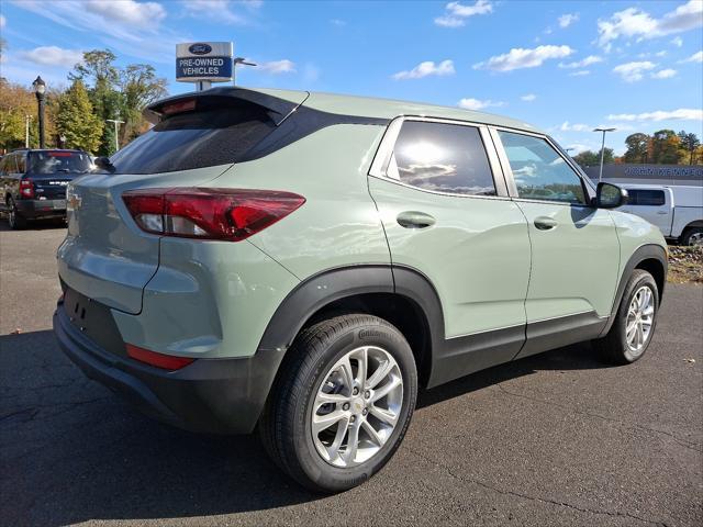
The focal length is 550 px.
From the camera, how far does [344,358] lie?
2.48 meters

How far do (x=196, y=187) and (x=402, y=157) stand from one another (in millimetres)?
1105

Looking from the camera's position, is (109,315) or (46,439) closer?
(109,315)

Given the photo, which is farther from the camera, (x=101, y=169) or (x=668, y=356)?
(x=668, y=356)

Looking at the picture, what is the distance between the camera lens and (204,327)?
2.14 meters

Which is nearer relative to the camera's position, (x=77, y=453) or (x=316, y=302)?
(x=316, y=302)

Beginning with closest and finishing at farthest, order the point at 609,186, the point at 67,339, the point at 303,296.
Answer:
the point at 303,296 < the point at 67,339 < the point at 609,186

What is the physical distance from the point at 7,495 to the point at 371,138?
93.1 inches

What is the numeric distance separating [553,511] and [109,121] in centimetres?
8340

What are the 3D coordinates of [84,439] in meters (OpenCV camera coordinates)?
(-1.47, 0.97, 3.03)

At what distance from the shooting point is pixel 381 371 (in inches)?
104

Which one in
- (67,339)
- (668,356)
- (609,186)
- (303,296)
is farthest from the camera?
(668,356)

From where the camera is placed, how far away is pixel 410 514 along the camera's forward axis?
2.44m

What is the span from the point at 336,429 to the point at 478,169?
66.0 inches

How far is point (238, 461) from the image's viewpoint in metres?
2.86

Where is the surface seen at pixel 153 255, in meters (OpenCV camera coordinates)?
(-0.81, -0.03, 2.24)

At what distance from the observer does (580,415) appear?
351 centimetres

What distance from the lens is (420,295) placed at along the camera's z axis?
269cm

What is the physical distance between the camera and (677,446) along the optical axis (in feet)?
10.3

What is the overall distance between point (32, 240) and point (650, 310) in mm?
10962

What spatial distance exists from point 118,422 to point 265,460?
993mm

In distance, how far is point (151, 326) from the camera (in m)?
2.21

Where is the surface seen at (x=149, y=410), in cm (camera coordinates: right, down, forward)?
(-84, 61, 229)
